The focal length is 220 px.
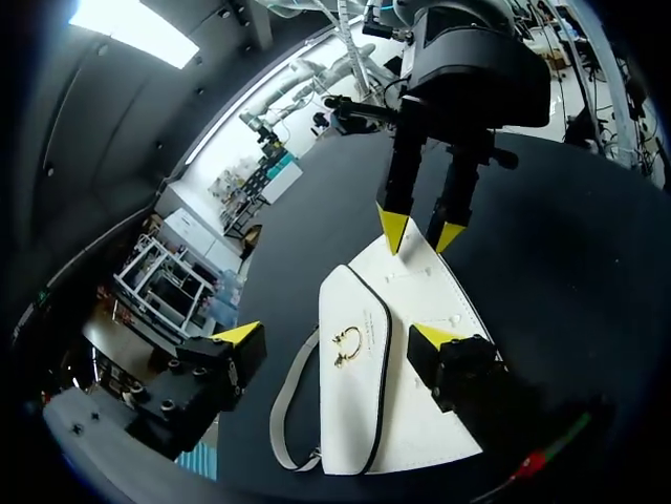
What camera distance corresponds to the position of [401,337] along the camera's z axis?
0.452 ft

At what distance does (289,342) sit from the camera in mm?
318

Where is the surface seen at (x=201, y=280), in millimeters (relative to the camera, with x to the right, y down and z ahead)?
(-2352, 541, 3394)

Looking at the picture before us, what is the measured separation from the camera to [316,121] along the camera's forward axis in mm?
4634

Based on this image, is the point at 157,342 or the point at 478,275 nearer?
the point at 478,275

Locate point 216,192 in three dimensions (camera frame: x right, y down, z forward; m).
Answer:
(-2.989, -1.447, 4.903)

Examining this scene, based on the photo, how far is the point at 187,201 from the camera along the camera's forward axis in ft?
13.944

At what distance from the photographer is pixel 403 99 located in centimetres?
11.4

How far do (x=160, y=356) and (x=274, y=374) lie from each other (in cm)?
398.8

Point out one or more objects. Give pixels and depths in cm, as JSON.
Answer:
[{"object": "bag", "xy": [367, 421], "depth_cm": 10.8}]

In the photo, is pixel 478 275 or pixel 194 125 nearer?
pixel 478 275

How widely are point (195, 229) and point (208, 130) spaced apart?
7.872 ft

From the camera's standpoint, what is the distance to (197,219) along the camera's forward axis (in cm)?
436.1

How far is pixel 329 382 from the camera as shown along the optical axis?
0.507 ft

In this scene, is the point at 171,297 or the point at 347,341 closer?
the point at 347,341

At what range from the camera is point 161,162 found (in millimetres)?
3724

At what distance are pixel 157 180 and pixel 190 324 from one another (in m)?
3.642

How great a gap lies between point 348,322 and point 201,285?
401.4 centimetres
